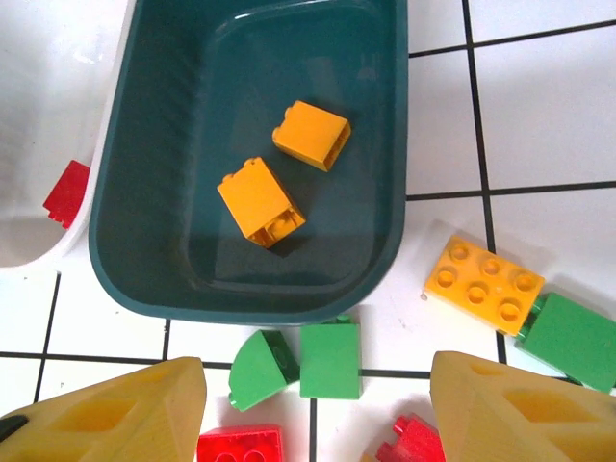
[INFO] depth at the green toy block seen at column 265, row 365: 196 millimetres.
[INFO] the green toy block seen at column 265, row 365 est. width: 37 millimetres.
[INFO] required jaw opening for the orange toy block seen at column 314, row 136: 41 millimetres.
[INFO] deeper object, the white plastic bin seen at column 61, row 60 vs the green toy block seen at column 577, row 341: The white plastic bin.
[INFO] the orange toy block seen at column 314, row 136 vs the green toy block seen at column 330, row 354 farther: The orange toy block.
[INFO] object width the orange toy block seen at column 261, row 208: 32 millimetres.
